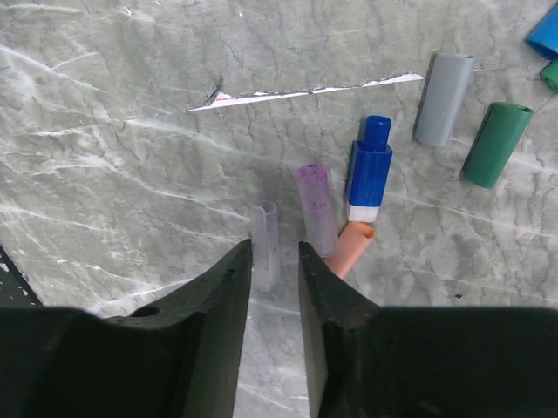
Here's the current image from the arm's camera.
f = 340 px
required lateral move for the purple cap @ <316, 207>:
Right.
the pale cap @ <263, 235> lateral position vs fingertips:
0.4 centimetres to the left.
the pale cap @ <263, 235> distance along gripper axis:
0.7 centimetres.
